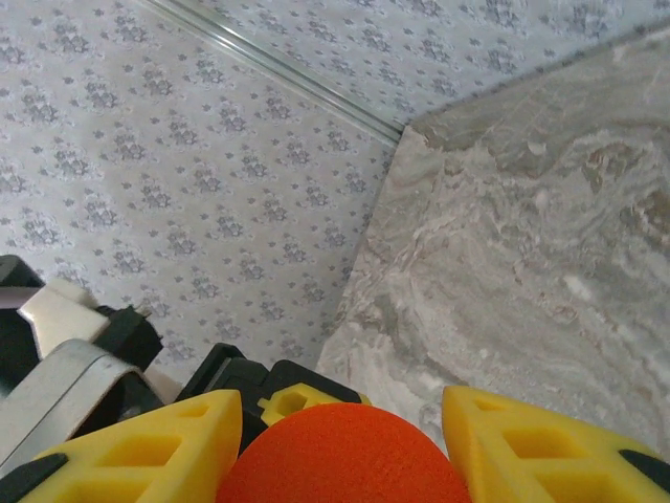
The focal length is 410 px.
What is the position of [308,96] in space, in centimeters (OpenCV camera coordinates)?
(-5.3, -29.0, 76.3)

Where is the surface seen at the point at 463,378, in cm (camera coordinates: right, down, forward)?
(13.4, 13.4, 43.2)

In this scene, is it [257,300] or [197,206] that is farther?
[257,300]

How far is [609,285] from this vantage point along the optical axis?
1.089 feet

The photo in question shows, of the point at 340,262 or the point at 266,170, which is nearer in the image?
the point at 266,170

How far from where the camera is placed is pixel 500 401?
80 mm

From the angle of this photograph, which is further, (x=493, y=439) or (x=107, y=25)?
(x=107, y=25)

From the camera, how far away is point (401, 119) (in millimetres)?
793

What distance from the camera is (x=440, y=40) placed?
1.722 ft

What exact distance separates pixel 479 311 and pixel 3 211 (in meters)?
0.68

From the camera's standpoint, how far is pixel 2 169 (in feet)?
1.96

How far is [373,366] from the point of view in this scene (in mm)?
583

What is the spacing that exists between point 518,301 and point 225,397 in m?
0.38

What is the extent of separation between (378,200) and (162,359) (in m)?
0.47

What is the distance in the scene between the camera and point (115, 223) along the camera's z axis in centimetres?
65.9

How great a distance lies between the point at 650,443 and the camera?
0.888 ft

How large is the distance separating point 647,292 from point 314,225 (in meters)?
0.56

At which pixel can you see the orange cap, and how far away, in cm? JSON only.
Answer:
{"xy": [345, 461], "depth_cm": 8.1}
